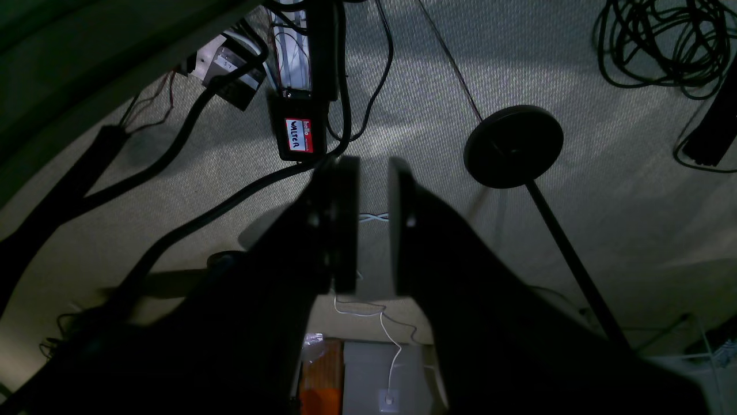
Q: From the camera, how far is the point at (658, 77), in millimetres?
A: around 558 mm
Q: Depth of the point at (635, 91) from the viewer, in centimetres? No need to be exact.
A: around 57 cm
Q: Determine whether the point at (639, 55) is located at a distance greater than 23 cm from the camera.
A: yes
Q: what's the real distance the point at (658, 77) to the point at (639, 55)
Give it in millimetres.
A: around 67 mm
